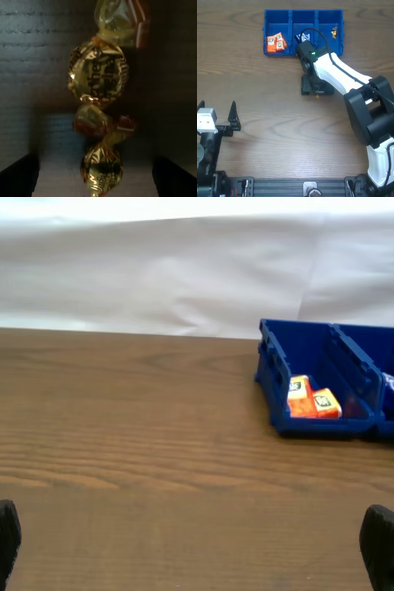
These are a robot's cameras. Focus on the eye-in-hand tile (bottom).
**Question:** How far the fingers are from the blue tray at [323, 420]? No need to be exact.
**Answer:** 12 inches

